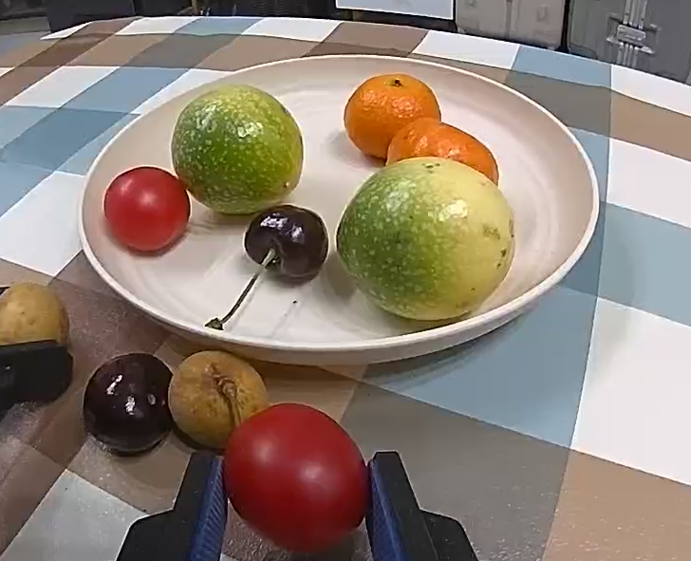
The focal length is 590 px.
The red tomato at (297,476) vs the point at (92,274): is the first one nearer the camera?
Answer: Yes
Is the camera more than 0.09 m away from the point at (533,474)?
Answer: Yes
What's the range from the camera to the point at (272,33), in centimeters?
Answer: Its depth is about 39.7 cm.
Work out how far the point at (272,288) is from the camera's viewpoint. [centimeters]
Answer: 19.7 cm, roughly.
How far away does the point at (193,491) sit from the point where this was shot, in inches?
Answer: 3.9 in from the camera.
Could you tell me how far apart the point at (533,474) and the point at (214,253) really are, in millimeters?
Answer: They're about 134 mm apart.
